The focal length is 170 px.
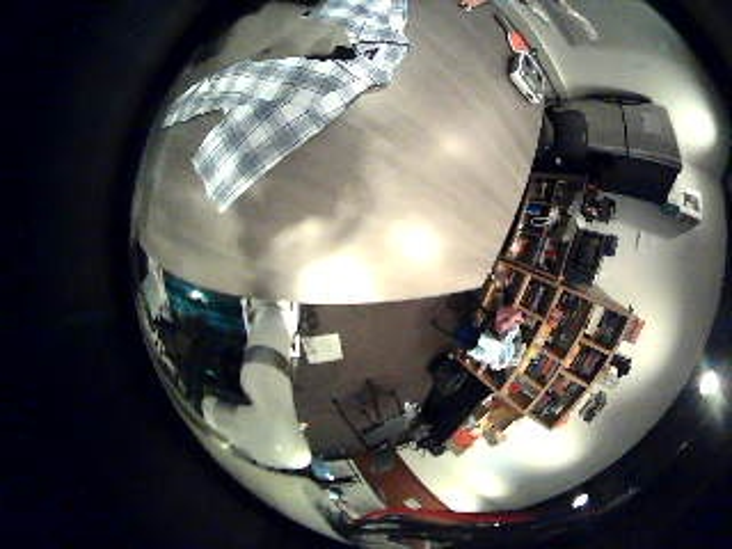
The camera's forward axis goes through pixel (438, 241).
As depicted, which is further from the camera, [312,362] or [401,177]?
[312,362]

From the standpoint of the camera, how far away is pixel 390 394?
1557 millimetres

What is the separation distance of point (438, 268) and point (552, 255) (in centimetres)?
173.2

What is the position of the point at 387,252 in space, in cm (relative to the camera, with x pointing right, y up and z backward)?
(-9.9, -2.1, -32.3)

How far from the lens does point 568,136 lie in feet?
3.49

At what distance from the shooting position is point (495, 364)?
109.9cm

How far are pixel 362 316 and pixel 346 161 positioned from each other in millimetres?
1226

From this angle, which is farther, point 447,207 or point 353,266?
point 447,207

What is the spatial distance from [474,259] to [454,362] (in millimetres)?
1851

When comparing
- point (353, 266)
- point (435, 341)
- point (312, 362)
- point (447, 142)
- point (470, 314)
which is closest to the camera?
point (353, 266)

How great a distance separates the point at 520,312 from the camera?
1.29m

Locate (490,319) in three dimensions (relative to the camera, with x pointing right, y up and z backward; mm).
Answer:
(462, -694, -1425)

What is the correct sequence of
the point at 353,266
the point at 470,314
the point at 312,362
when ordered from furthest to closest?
the point at 470,314
the point at 312,362
the point at 353,266

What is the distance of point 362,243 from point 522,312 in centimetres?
199.3

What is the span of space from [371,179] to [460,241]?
260 mm

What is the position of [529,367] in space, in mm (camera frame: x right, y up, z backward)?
(1033, -1432, -1536)

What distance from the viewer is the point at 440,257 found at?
1.337 ft

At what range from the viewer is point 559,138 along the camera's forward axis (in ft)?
3.72

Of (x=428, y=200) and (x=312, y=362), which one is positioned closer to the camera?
(x=428, y=200)

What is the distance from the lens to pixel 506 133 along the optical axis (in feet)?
1.44

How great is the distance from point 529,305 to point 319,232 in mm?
2159

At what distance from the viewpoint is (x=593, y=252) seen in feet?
4.37

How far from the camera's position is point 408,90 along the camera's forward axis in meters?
0.25
